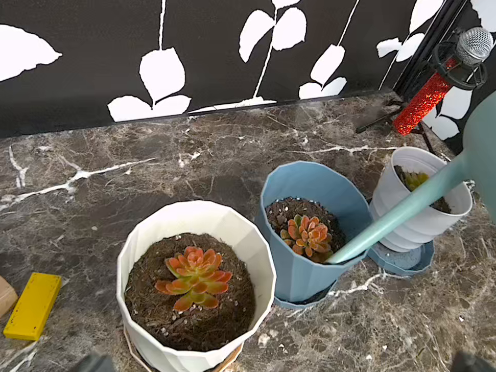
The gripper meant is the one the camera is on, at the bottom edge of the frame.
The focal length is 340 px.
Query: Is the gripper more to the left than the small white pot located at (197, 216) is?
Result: nope
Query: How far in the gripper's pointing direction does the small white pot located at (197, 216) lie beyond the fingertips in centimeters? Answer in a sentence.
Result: The gripper's remaining advance to be level with the small white pot located at (197, 216) is 23.4 centimetres.
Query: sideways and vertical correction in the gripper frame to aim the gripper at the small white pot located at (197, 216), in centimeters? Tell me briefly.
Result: Shift 8.7 centimetres to the left and 10.7 centimetres down.
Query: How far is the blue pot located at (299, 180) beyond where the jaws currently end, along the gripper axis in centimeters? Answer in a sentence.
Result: In the pointing direction, the distance still to close between the jaws and the blue pot located at (299, 180) is 33.0 centimetres.
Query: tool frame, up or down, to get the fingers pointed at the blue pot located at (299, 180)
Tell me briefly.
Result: The gripper should go down.
